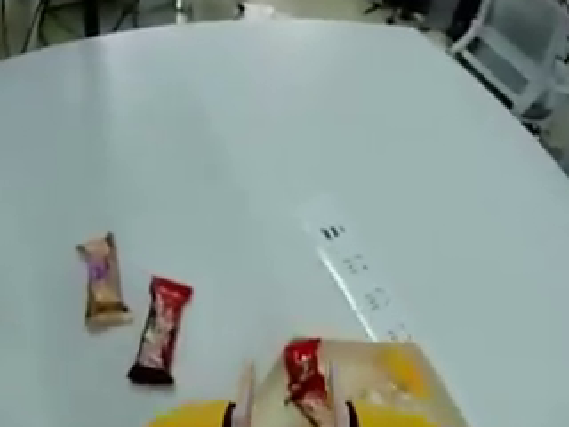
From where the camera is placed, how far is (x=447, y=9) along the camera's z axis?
178.6 centimetres

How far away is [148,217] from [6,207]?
0.164 metres

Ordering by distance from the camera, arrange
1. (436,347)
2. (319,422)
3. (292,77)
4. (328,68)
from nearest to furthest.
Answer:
(319,422), (436,347), (292,77), (328,68)

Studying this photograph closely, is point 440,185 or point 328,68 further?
point 328,68

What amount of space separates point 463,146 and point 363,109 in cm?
18.0

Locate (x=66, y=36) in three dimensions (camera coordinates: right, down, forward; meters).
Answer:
(-1.326, -1.091, 1.835)

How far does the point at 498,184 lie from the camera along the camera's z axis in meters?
0.530

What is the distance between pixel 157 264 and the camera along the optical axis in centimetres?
32.6

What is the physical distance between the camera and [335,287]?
0.353 metres

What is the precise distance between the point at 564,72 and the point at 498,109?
3.509 ft

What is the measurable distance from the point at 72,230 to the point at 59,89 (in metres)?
0.251

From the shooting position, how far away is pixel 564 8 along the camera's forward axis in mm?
1048

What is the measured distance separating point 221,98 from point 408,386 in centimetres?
41.4

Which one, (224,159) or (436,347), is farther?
(224,159)

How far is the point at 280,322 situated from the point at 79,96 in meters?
0.394

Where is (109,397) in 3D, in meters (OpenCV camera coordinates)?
(-0.137, 0.142, 0.245)

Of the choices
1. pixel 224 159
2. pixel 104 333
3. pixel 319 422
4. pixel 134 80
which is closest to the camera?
pixel 319 422

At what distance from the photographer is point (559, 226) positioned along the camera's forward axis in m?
0.511

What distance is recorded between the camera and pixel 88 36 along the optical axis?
2.546ft

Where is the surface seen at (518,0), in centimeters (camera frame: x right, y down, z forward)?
(98.2, -91.7, 118.4)

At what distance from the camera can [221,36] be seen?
604 millimetres

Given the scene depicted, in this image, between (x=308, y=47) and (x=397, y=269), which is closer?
(x=397, y=269)

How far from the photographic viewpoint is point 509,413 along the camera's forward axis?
0.299 metres
